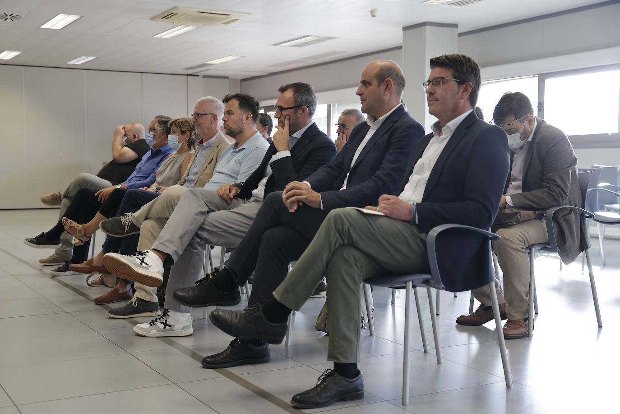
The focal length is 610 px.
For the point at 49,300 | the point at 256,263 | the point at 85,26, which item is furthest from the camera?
the point at 85,26

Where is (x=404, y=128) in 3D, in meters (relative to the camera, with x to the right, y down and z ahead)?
(0.42, -0.34, 2.66)

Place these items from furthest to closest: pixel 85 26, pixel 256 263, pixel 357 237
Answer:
1. pixel 85 26
2. pixel 256 263
3. pixel 357 237

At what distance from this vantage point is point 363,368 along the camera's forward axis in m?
2.53

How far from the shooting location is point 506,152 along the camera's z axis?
2225mm

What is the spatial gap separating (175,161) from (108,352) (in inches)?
76.1

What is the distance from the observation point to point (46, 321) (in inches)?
132

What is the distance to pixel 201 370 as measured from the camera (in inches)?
98.0

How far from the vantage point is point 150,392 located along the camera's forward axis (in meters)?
2.22

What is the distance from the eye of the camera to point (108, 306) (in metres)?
3.75

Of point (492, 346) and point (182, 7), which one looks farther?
point (182, 7)

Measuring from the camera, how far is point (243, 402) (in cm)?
212

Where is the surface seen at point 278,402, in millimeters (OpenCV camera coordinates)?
(-111, 683, 2113)

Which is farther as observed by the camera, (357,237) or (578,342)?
(578,342)

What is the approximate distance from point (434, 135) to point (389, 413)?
112 centimetres

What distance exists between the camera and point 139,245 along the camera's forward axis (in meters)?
3.32

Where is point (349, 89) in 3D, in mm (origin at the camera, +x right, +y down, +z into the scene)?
(747, -2189, 11320)

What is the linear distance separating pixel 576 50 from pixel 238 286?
6.45 m

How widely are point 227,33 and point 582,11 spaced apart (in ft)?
16.2

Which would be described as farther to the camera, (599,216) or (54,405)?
(599,216)

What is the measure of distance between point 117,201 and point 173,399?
229cm

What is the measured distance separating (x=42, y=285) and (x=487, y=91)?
22.6 feet

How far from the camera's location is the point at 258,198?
319 centimetres
